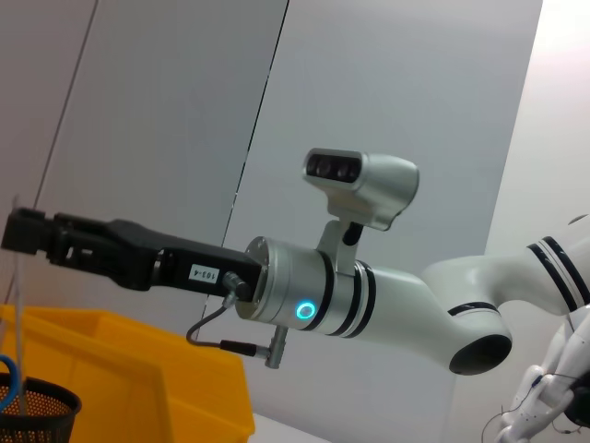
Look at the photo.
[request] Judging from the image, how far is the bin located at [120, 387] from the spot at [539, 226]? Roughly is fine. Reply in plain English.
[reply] Measured in 3D, the distance from the bin located at [120, 387] to the spot at [539, 226] is 201 cm.
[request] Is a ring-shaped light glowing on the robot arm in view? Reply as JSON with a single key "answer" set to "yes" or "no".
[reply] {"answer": "yes"}
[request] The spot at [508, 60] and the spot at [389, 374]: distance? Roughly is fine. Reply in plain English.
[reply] The vector from the spot at [508, 60] to the spot at [389, 374] has a length of 49 cm.
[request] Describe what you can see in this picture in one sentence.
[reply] A white and silver robot arm with a black gripper and a camera mounted on it reaches across in front of a pale panelled wall, with a yellow bin and a black mesh container at the lower left.
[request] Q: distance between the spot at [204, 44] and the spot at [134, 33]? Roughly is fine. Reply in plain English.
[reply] Between the spot at [204, 44] and the spot at [134, 33], the distance is 14 cm.
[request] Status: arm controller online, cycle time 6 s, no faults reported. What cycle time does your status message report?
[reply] 6 s
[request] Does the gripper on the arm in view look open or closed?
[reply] Closed, or nearly so
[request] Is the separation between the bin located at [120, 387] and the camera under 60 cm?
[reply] yep
